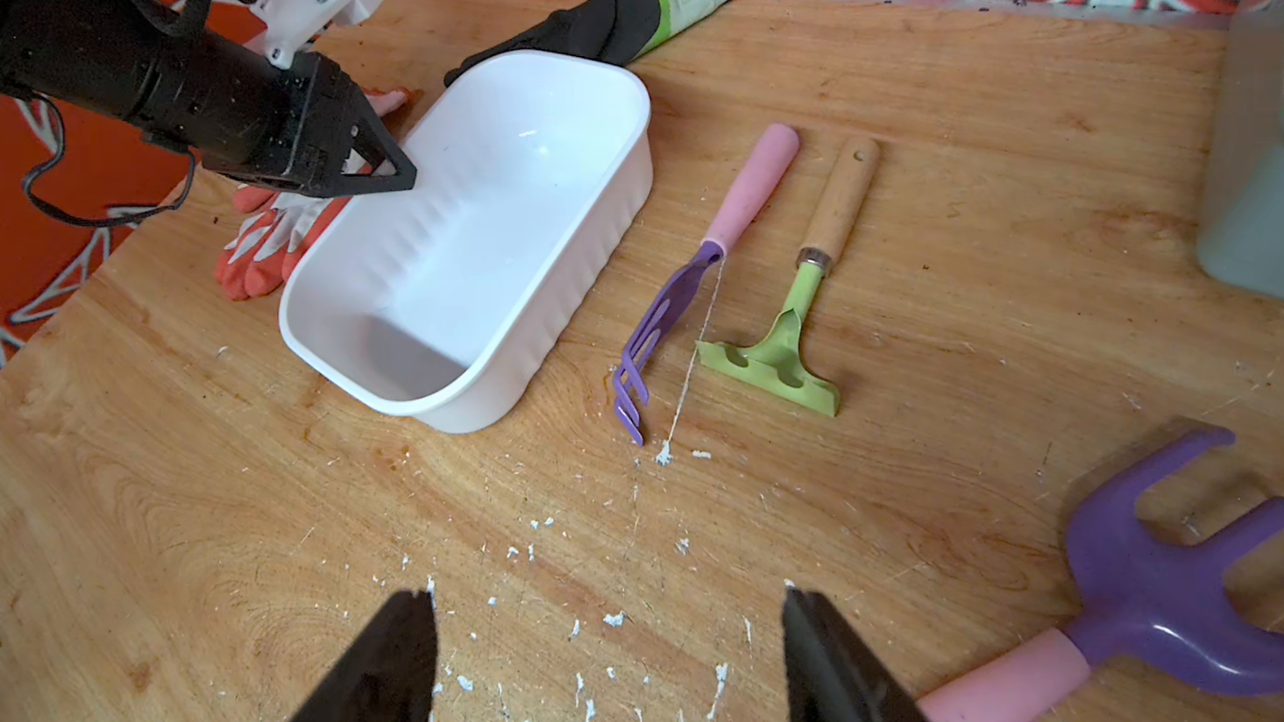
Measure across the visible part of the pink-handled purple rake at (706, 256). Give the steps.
Physical size ≈ 20.6 cm
Endpoints: (620, 420), (777, 123)
Size in pixels = √((777 − 620)² + (420 − 123)²) = 336 px
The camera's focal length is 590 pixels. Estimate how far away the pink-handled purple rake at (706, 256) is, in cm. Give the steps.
Depth = focal length × physical size ÷ size in pixels = 590 × 20.6 ÷ 336 = 36.2 cm
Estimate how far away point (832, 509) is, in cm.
27.9
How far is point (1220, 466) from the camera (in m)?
0.250
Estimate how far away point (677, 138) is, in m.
0.435
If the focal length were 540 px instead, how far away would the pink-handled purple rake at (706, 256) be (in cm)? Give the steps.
Depth = focal length × physical size ÷ size in pixels = 540 × 20.6 ÷ 336 = 33.1 cm
